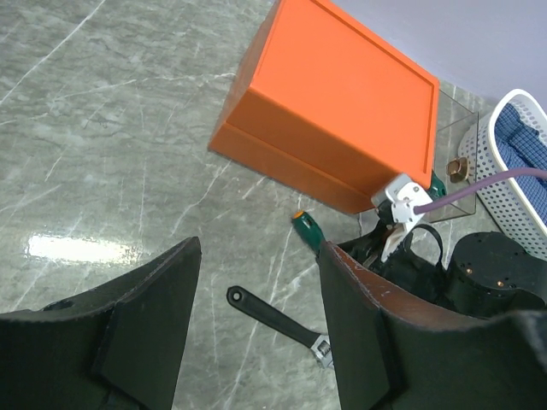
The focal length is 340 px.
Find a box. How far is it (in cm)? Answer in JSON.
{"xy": [342, 111], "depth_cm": 34.6}
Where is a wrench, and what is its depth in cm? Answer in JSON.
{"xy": [273, 313], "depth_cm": 41.1}
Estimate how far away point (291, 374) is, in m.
0.409
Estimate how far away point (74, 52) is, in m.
0.384
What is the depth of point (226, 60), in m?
0.474
